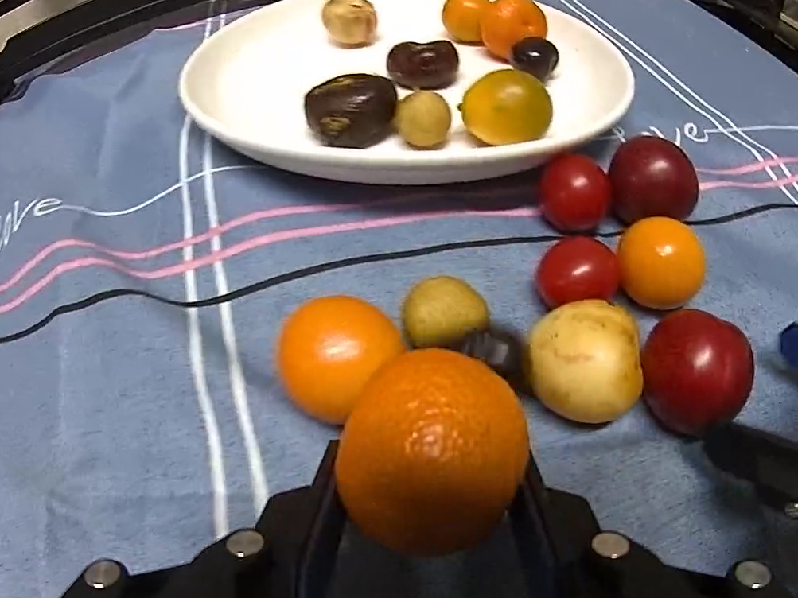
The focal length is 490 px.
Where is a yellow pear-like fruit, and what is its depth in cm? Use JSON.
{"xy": [582, 359], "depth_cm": 13.2}
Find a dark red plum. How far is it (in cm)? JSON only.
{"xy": [698, 370], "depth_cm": 12.7}
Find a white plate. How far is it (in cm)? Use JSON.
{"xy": [235, 86], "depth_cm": 24.6}
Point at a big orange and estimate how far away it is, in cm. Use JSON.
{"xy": [432, 450], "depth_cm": 8.9}
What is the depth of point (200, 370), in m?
0.15
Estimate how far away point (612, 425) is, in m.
0.15
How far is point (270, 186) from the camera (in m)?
0.20
